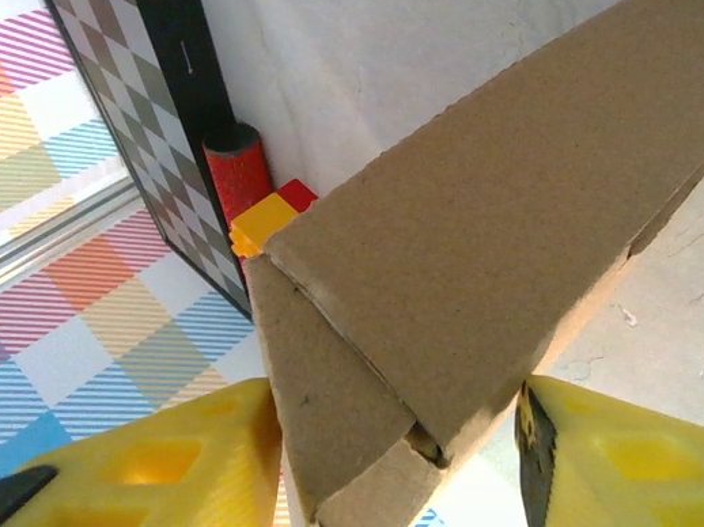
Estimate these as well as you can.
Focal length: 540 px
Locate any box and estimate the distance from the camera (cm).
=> 504,230, 9 centimetres
